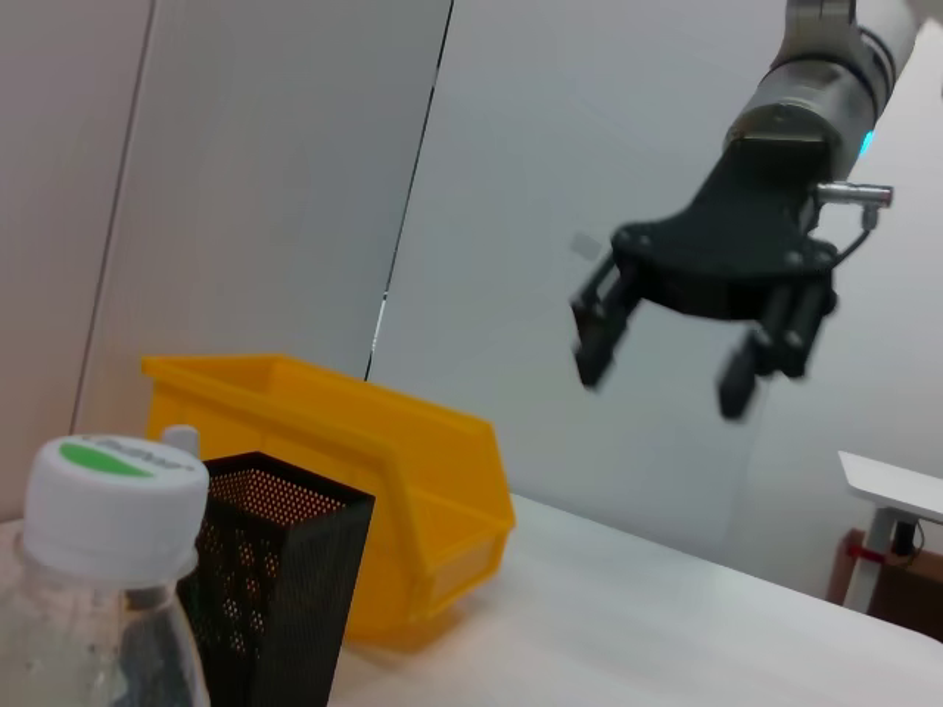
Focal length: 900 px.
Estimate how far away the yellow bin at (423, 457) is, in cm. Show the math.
Actual size ≈ 22.7 cm
Opposite edges: (246, 357), (475, 586)
Apparent size = √((475 - 246)² + (586 - 357)²) = 324 px
Distance = focal length · actual size / apparent size = 900 · 22.7 / 324 = 63.1 cm
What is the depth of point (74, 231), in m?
0.546
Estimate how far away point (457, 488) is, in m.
0.611
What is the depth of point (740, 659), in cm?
62.5
